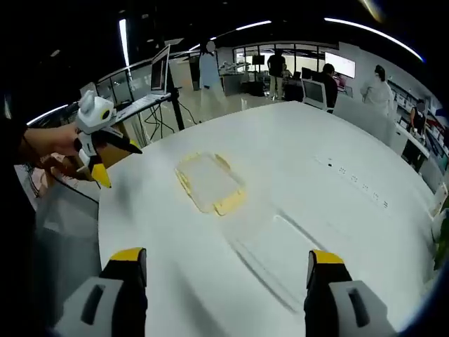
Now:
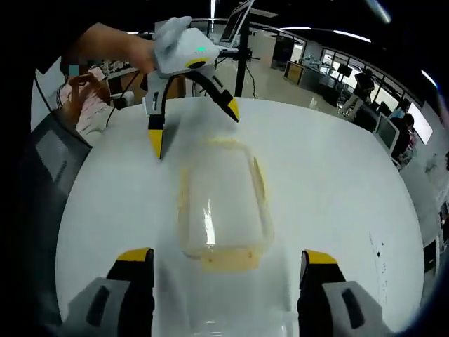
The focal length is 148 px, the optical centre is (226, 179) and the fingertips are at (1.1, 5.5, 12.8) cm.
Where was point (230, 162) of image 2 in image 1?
[202, 165]
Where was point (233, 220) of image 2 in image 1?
[220, 185]
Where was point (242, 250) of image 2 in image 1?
[233, 193]
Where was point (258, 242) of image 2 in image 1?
[238, 187]
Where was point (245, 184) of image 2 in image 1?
[217, 169]
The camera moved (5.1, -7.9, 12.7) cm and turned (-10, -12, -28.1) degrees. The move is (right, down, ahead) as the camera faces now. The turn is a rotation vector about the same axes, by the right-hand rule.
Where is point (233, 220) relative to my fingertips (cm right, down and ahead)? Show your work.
In image 1: (220, 185)
Lens distortion: small
Without the rotation = (220, 185) rotated by (10, 12, 28.1) degrees = (254, 164)
Parallax in y = 164 − 220 = -56 px
Pixels from centre = 164 − 179 = -15 px
Depth = (focal length × move down − pixels from centre × move ahead) / parallax = (148 × (-7.9) − (-15) × 12.7) / (-56) = (-1169.2 − (-190.5)) / (-56) = -978.7 / (-56) = 17.5 cm
Right of the camera ≈ 0.9 cm
Down from the camera ≈ 5.0 cm
From the fingertips = (right, down, depth) − fingertips = (0.9, 5.0, 17.5) − (1.1, 5.5, 12.8) = (-0.2, -0.5, 4.7) cm
If I closed now, would that point be between the fingertips? no
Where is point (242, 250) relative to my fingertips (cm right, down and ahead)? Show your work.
In image 1: (233, 193)
Lens distortion: too large to triangulate
Depth ≈ 15.4 cm
Right of the camera ≈ 1.8 cm
Down from the camera ≈ 8.0 cm
From the fingertips = (right, down, depth) − fingertips = (1.8, 8.0, 15.4) − (1.1, 5.5, 12.8) = (0.7, 2.5, 2.6) cm
If I closed now, would that point be between the fingertips? no
